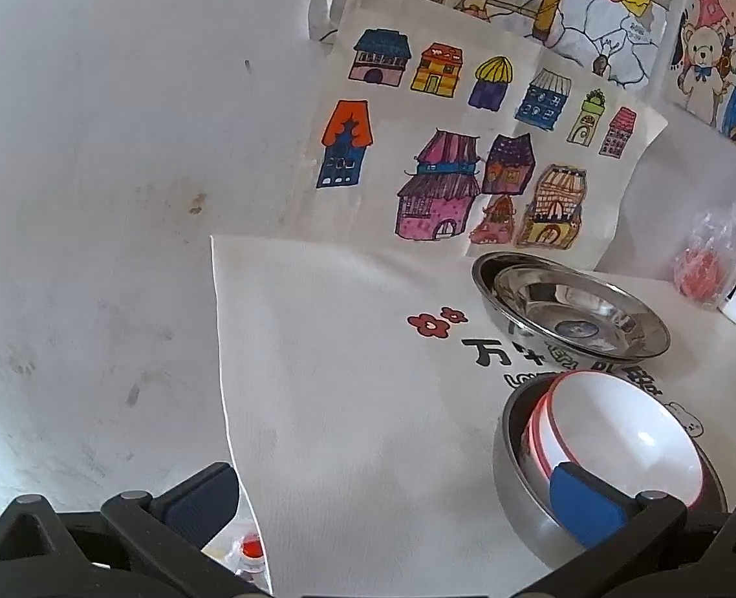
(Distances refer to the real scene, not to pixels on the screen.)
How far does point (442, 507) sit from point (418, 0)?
1.232ft

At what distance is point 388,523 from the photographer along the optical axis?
19.9 cm

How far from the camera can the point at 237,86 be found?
35.0 centimetres

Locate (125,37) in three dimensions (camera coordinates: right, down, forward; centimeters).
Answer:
(-18.6, -20.5, 29.8)

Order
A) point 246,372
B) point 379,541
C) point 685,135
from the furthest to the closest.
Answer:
point 685,135 → point 246,372 → point 379,541

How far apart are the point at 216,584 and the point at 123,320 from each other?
42.0 centimetres

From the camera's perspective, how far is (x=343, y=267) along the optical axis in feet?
1.332

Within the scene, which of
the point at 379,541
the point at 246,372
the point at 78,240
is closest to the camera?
the point at 379,541

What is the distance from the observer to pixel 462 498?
0.220 meters

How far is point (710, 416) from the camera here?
330mm

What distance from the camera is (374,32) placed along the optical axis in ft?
1.165

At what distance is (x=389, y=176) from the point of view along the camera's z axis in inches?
16.94

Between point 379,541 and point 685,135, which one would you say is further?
point 685,135

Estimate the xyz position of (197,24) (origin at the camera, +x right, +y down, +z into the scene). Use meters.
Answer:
(-0.132, -0.213, 0.313)

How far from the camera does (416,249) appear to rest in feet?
1.553

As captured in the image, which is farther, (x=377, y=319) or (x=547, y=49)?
(x=547, y=49)

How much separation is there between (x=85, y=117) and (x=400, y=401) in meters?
0.324

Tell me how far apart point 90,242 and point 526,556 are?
40.4cm

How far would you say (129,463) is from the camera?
0.514 metres

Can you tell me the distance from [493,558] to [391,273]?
0.875 ft

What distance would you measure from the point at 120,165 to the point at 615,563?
1.339ft

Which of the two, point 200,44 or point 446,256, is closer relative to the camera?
point 200,44

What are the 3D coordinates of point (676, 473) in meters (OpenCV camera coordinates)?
(0.141, 0.077, 0.178)
